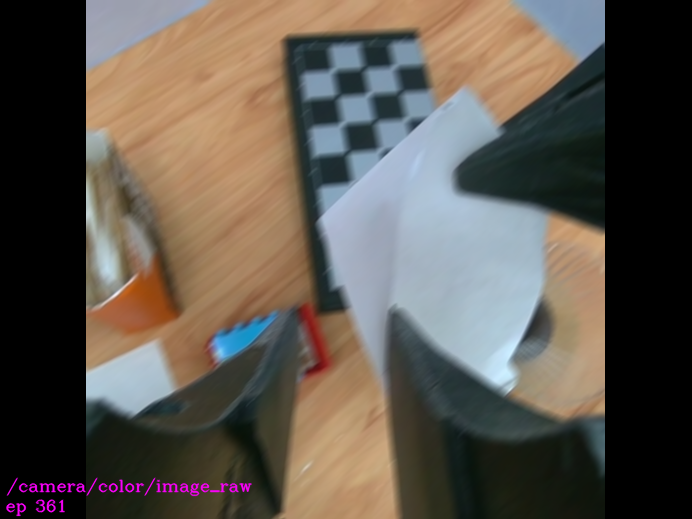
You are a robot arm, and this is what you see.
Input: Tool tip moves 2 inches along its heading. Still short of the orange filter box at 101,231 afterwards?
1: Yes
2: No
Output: 1
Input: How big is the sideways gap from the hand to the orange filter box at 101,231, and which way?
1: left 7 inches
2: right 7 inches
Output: 1
